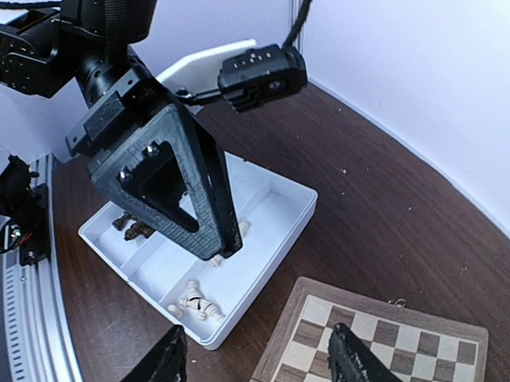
**Question:** The checkered wooden board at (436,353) within 7 inches of the fingers' ends? Yes or no?
**Answer:** No.

**Question:** If you want to line up with the white plastic two-compartment tray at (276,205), is it a left or a right move?
**Answer:** Right.

**Question:** Quick check: fingertips to the white plastic two-compartment tray, along the approach axis, how far? (Unit: inches)
**Answer:** Approximately 13.6 inches.

